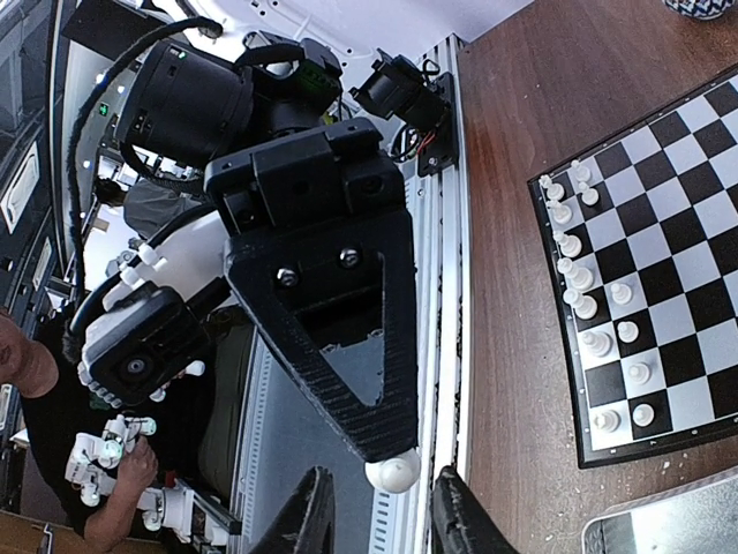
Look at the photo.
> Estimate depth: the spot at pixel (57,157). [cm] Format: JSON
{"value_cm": 367.4}
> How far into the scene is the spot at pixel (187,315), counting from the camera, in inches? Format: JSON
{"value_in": 5.5}
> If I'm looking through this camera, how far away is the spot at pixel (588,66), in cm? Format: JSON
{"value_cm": 36.7}
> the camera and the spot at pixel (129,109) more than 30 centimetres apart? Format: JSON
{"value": false}
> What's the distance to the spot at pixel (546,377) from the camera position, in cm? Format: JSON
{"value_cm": 31.2}
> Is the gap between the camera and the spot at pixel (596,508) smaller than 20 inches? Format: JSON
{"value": true}
